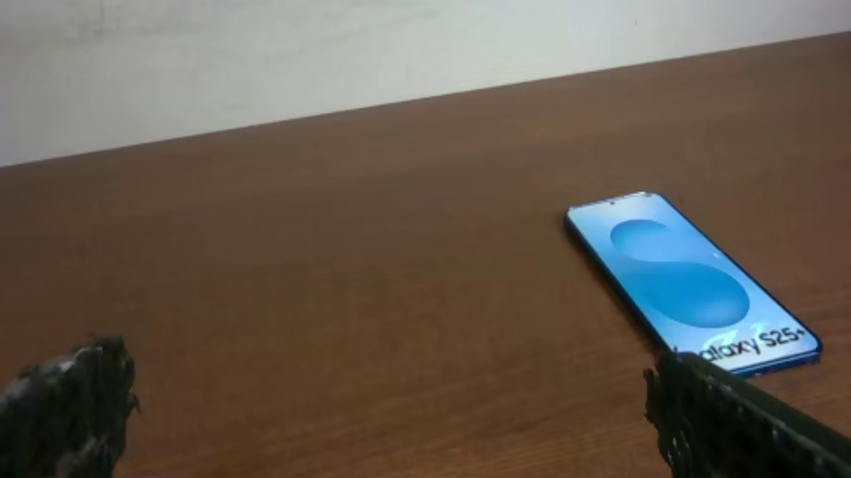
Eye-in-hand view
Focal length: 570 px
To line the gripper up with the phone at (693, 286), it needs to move 6.8 inches right.
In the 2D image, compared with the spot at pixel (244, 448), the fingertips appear higher.
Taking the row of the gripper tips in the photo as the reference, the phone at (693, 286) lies above it.
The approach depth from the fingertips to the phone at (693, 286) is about 8.0 inches.
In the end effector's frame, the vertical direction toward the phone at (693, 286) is down.
